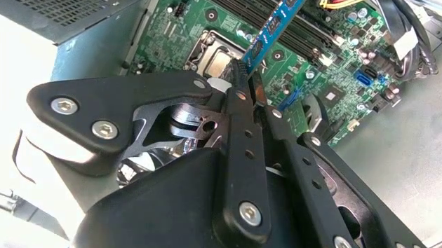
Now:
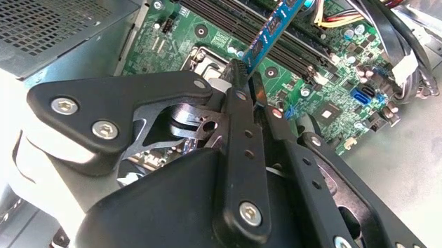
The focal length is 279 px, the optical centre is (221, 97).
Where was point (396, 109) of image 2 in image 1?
[397, 90]
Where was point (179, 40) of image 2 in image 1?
[190, 25]
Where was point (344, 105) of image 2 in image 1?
[347, 87]
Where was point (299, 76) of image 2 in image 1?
[305, 58]
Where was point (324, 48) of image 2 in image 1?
[329, 31]
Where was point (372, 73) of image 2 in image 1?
[374, 54]
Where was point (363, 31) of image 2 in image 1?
[366, 14]
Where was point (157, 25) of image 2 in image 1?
[170, 9]
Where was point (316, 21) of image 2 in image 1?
[321, 3]
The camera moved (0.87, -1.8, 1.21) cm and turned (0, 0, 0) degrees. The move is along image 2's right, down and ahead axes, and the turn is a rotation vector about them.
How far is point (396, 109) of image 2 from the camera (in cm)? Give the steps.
Match in image 1: (397, 90)
Lens distortion: small
Without the rotation = (397, 90) rotated by (0, 0, 0) degrees = (397, 90)
Parallax in y = 90 - 109 = -19 px
Pixels from centre = 90 - 97 = -7 px
Depth = (focal length * move down - pixels from centre * move ahead) / parallax = (279 * (-1.8) - (-7) * 1.21) / (-19) = (-502.2 - (-8.47)) / (-19) = -493.73 / (-19) = 26.0 cm
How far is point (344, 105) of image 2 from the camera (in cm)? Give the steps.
Match in image 1: (347, 87)
Lens distortion: small
Without the rotation = (347, 87) rotated by (0, 0, 0) degrees = (347, 87)
Parallax in y = 87 - 105 = -18 px
Pixels from centre = 87 - 97 = -10 px
Depth = (focal length * move down - pixels from centre * move ahead) / parallax = (279 * (-1.8) - (-10) * 1.21) / (-18) = (-502.2 - (-12.1)) / (-18) = -490.1 / (-18) = 27.2 cm
